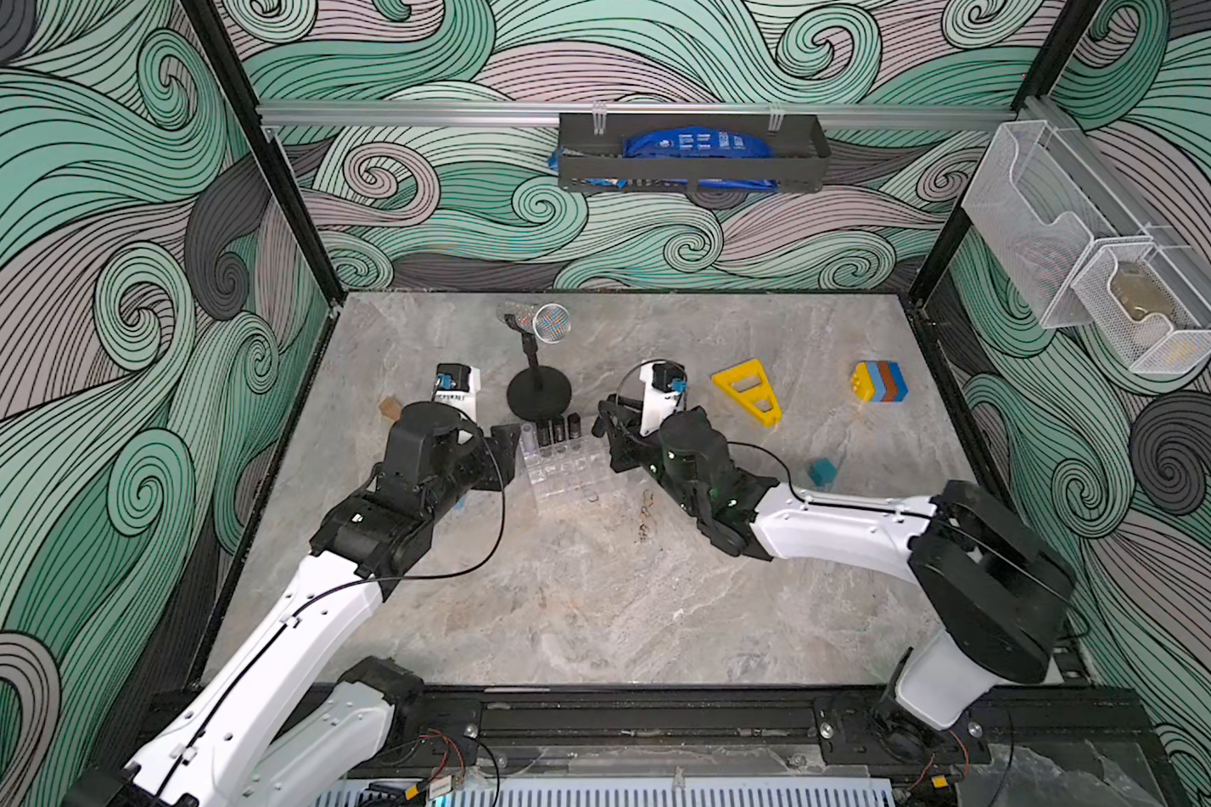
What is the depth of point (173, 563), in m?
0.807
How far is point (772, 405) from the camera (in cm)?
105.3
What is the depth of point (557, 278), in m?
1.259
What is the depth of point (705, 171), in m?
0.920
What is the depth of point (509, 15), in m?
0.879
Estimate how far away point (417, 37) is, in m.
0.906
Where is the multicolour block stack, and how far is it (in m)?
(869, 380), 1.065 m
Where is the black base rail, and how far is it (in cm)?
(446, 721), 73.6 cm
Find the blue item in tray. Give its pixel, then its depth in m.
(681, 142), 0.945 m
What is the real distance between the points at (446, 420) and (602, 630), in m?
0.422
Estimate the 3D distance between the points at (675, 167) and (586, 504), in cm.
52.7
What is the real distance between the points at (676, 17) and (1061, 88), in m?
0.575
